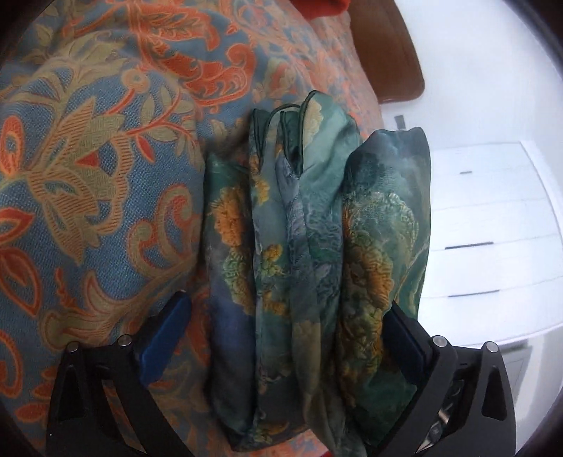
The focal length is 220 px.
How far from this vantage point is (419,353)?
62mm

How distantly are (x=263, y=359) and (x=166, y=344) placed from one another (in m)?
0.044

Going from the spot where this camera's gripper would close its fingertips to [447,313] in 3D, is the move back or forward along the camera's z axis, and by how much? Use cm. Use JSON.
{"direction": "forward", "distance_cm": 117.8}

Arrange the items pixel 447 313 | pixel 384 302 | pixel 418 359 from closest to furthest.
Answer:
1. pixel 418 359
2. pixel 384 302
3. pixel 447 313

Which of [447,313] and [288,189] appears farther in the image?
[447,313]

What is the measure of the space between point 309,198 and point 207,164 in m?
0.058

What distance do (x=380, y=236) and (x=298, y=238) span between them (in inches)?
1.38

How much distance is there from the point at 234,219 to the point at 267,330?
5.5cm

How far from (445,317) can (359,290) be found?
6.325ft

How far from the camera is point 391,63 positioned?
1.149 metres

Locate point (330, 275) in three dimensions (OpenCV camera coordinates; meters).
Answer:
(0.022, 0.018, 0.089)

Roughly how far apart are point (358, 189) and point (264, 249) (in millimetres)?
51

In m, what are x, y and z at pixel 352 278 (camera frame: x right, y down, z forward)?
(0.031, 0.020, 0.089)

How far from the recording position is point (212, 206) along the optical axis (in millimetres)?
103

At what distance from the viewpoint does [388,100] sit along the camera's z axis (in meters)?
1.471

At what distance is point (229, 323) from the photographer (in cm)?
9.5

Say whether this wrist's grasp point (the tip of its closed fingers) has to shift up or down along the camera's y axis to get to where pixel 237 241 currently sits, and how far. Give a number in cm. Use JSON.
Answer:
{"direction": "up", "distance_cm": 3.0}

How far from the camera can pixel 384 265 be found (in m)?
0.083

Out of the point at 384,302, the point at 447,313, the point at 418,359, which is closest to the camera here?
the point at 418,359

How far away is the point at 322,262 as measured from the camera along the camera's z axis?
90 millimetres

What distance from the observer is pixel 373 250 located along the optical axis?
0.085m

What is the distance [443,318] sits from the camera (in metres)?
1.310

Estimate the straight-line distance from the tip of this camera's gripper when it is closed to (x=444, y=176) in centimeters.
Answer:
242.0

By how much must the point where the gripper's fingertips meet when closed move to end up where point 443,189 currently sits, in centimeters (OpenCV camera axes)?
(163.9, -46.2, 156.1)

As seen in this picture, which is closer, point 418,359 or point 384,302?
point 418,359

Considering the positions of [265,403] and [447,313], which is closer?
[265,403]

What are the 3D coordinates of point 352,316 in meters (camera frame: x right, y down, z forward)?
(0.031, 0.036, 0.085)
